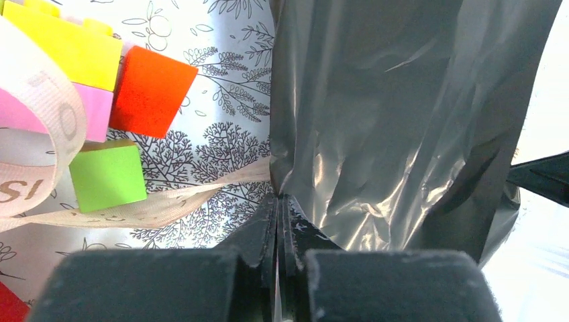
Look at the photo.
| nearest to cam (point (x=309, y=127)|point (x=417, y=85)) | Point (x=309, y=127). |
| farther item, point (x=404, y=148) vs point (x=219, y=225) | Point (x=404, y=148). |
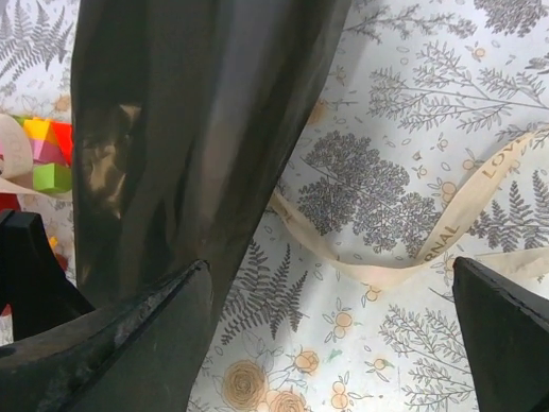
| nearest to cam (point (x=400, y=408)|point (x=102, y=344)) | Point (x=102, y=344). |
